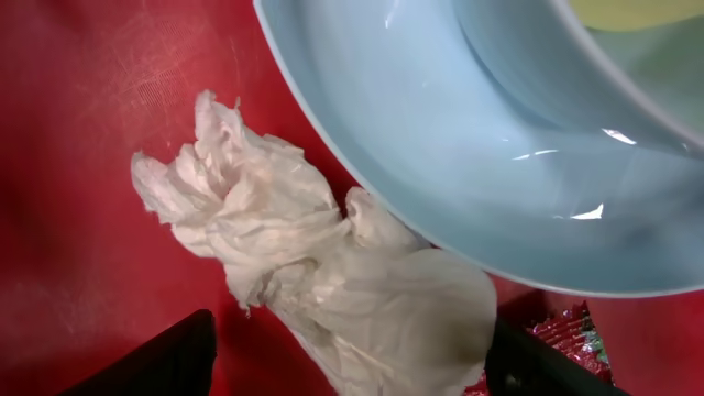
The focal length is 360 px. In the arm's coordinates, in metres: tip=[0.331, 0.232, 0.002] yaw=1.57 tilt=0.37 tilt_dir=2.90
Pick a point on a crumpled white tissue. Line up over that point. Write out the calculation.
Crumpled white tissue: at (363, 287)
Spot straight below the gripper: (347, 327)
Gap right in the picture ~ 0.003 m
Gap up in the picture ~ 0.014 m
Picture right, in the arm's axes = (cos(yaw), sin(yaw)) = (cos(1.57), sin(1.57)) = (0.001, 1.000)
Picture up, in the arm's axes = (-sin(yaw), cos(yaw)) = (-1.000, 0.001)
Move = gap right * picture right + gap up * picture up = 0.003 * (0.001, 1.000) + 0.014 * (-1.000, 0.001) = (-0.014, 0.003) m
Goal = tip + move = (0.331, 0.232) + (-0.014, 0.003) = (0.317, 0.235) m
Length of the move = sqrt((-0.014)**2 + 0.003**2) = 0.014 m
Already lined up (within 0.02 m)? 0.014 < 0.02, so yes
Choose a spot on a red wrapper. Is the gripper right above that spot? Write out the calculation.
Red wrapper: at (561, 337)
Spot straight below the gripper: (347, 327)
Gap right in the picture ~ 0.068 m
Gap up in the picture ~ -0.009 m
Picture right, in the arm's axes = (cos(yaw), sin(yaw)) = (cos(1.57), sin(1.57)) = (0.001, 1.000)
Picture up, in the arm's axes = (-sin(yaw), cos(yaw)) = (-1.000, 0.001)
Move = gap right * picture right + gap up * picture up = 0.068 * (0.001, 1.000) + (-0.009) * (-1.000, 0.001) = (0.009, 0.068) m
Goal = tip + move = (0.331, 0.232) + (0.009, 0.068) = (0.340, 0.300) m
Length of the move = sqrt(0.009**2 + 0.068**2) = 0.069 m
Lined up (within 0.02 m)? 0.069 >= 0.02, so no
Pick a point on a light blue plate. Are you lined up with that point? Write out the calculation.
Light blue plate: at (441, 165)
Spot straight below the gripper: (347, 327)
Gap right in the picture ~ 0.027 m
Gap up in the picture ~ 0.044 m
Picture right, in the arm's axes = (cos(yaw), sin(yaw)) = (cos(1.57), sin(1.57)) = (0.001, 1.000)
Picture up, in the arm's axes = (-sin(yaw), cos(yaw)) = (-1.000, 0.001)
Move = gap right * picture right + gap up * picture up = 0.027 * (0.001, 1.000) + 0.044 * (-1.000, 0.001) = (-0.044, 0.027) m
Goal = tip + move = (0.331, 0.232) + (-0.044, 0.027) = (0.287, 0.259) m
Length of the move = sqrt((-0.044)**2 + 0.027**2) = 0.052 m
Lined up (within 0.02 m)? 0.052 >= 0.02, so no
